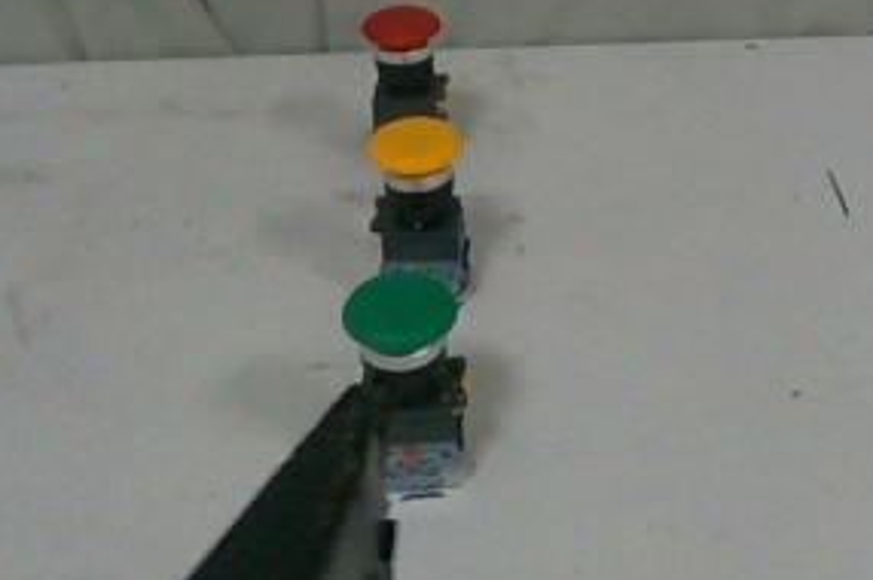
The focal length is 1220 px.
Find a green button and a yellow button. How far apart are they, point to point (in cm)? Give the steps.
Green button: at (398, 315), depth: about 40.0 cm
Yellow button: at (416, 151), depth: about 48.5 cm
Difference in the image plane: about 5.2 cm
Depth difference = 48.5 - 40.0 = 8.5 cm
Total distance = sqrt(difference in the image plane^2 + depth difference^2) = sqrt(5.2^2 + 8.5^2) = 10.0 cm
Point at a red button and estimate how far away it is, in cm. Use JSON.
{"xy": [398, 29], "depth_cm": 58.3}
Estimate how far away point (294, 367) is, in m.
0.491
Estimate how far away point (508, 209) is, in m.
0.583
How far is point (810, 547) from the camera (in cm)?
40.9
